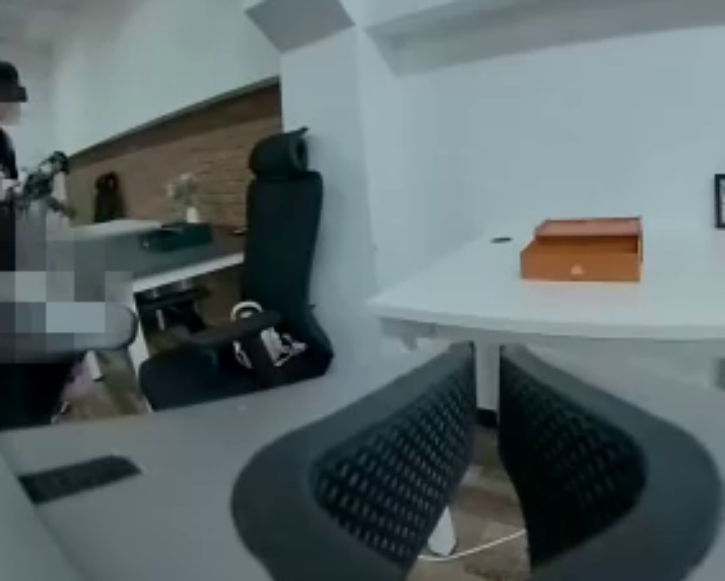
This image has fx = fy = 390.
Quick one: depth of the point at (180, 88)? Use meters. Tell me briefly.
Somewhere near 2.27 m.

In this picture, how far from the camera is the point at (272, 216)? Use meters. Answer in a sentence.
The camera is 1.55 m from the point at (272, 216).

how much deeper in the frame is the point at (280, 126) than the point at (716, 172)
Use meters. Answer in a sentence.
That's about 1.17 m.

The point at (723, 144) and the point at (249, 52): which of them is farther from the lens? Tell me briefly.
The point at (249, 52), by depth.

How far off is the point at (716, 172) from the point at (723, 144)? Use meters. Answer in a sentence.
The distance is about 0.09 m.

